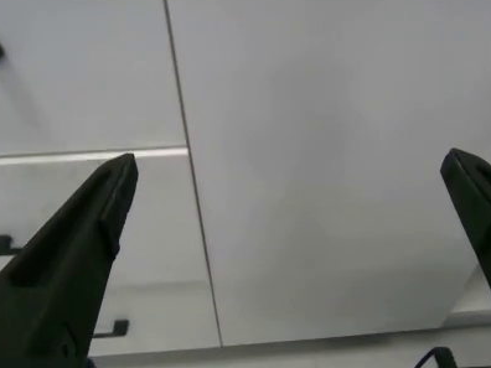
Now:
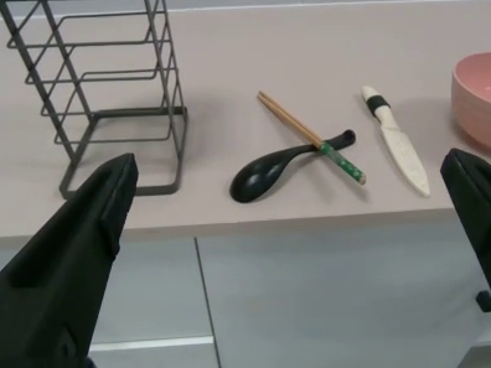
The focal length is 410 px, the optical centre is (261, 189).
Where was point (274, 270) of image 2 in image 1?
out of view
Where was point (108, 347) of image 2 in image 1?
[47, 155]
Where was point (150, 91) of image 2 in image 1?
out of view
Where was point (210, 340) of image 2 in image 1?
[184, 148]
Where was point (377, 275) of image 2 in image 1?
[410, 18]
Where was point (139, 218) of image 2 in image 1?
out of view
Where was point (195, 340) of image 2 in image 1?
[164, 147]
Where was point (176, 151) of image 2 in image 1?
out of view
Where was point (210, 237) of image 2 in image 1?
out of view
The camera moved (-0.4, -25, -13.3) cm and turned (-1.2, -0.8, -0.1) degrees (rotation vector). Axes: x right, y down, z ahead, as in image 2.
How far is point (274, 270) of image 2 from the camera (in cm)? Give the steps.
In image 1: out of view, so can't triangulate
Estimated depth ≈ 44.5 cm
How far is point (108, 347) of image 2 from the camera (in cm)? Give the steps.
In image 1: (47, 155)
Lens distortion: small
With the camera's turn undone = (47, 155) rotated by (1.2, 0.8, 0.1) degrees = (54, 146)
Disparity in y = 146 − 347 = -201 px
Pixels from centre = 146 − 189 = -43 px
Depth = (focal length × move down − pixels from centre × move ahead) / disparity = (410 × (-25) − (-43) × (-13.3)) / (-201) = (-10250 − 571.9) / (-201) = -10821.9 / (-201) = 53.8 cm
